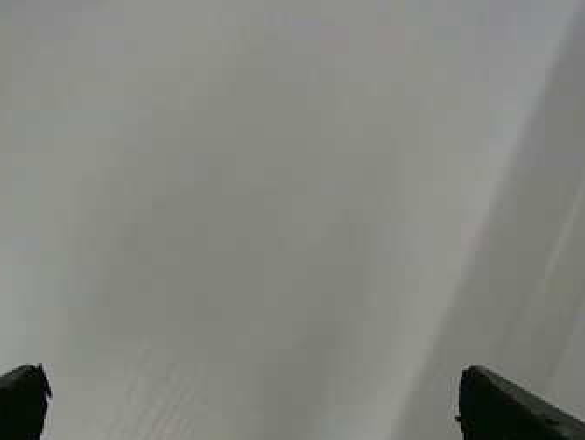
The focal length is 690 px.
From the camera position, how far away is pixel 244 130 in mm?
397

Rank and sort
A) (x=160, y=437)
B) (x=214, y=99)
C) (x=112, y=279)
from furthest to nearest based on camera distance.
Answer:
(x=214, y=99)
(x=112, y=279)
(x=160, y=437)

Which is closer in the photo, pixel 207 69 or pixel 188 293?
pixel 188 293

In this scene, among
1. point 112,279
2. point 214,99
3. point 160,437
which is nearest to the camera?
point 160,437

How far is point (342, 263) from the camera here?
37.3 centimetres

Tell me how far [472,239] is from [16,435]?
294mm

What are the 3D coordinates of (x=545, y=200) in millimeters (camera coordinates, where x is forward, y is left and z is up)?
(385, -139, 10)

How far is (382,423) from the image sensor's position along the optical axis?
34.6 centimetres

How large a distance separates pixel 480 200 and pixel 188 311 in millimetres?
171

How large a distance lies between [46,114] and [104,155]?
4.4 centimetres

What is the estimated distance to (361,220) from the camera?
1.249 feet

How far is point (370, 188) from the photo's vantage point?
1.268 ft

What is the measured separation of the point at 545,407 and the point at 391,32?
33.4cm

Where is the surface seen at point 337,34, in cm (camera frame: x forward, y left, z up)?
(41.7, -2.6, 10.8)

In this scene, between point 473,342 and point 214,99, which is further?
point 214,99

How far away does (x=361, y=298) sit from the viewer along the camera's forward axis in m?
0.367

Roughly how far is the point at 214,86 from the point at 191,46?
0.098ft

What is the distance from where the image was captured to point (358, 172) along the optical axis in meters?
0.390

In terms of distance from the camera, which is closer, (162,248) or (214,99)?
(162,248)

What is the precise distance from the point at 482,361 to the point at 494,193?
0.094 m

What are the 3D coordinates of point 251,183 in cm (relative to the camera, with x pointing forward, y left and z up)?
(38.7, 2.3, 2.0)

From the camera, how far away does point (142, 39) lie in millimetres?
415

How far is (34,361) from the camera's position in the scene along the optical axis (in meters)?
0.353
